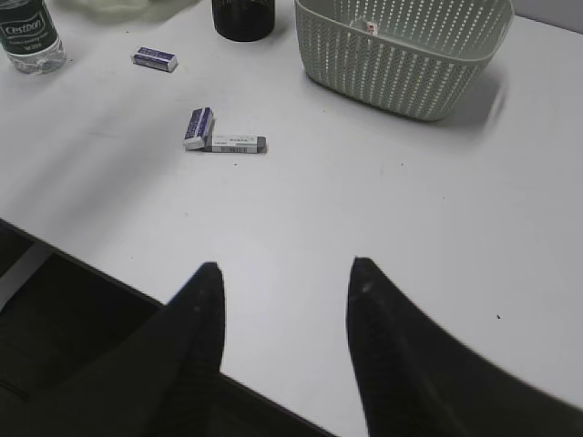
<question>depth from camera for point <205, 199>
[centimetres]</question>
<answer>It's about 40.8 cm away.</answer>
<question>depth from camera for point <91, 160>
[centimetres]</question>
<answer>It's about 43.1 cm away.</answer>
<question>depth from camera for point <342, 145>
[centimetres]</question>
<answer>It's about 45.4 cm away.</answer>
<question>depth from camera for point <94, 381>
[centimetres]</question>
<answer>It's about 6.8 cm away.</answer>
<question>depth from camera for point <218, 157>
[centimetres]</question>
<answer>It's about 43.9 cm away.</answer>
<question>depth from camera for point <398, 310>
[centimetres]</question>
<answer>It's about 9.1 cm away.</answer>
